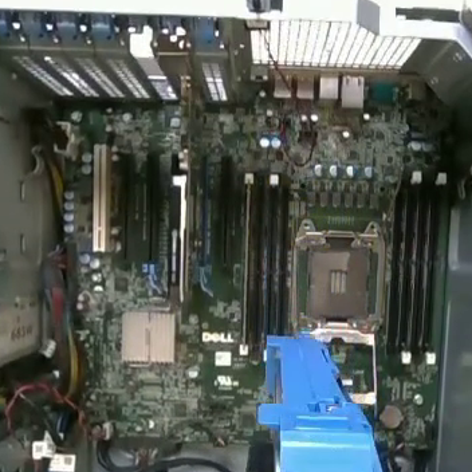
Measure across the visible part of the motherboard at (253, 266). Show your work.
True size ~ 30.7 cm
Opposite edges: (78, 266), (441, 266)
Apparent size = 441 - 78 = 363 px
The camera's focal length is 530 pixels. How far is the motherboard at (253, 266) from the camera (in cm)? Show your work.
Distance = focal length * true size / apparent size = 530 * 30.7 / 363 = 44.8 cm
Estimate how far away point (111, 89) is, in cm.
40.6
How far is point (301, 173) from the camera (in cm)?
44.3
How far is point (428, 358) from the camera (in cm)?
44.7
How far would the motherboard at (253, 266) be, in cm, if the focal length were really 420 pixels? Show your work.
Distance = focal length * true size / apparent size = 420 * 30.7 / 363 = 35.5 cm
